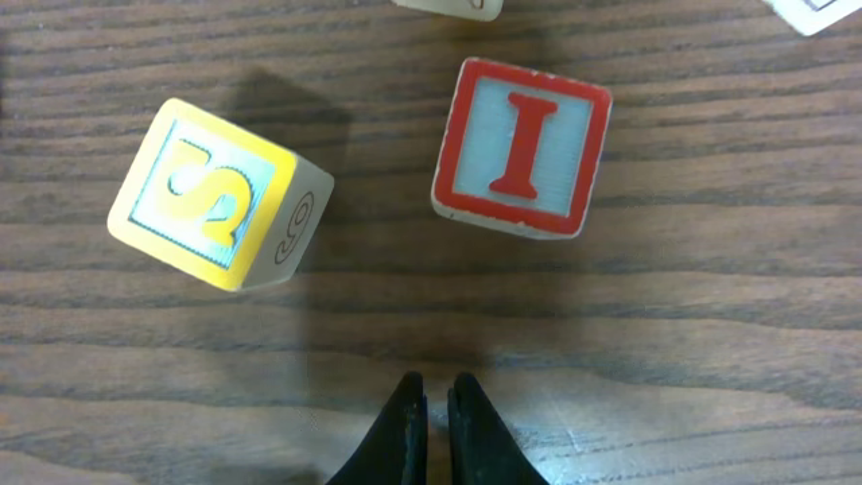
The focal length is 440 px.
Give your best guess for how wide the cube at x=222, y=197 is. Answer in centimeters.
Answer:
About 3.9cm.
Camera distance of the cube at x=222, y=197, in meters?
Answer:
About 0.083m.
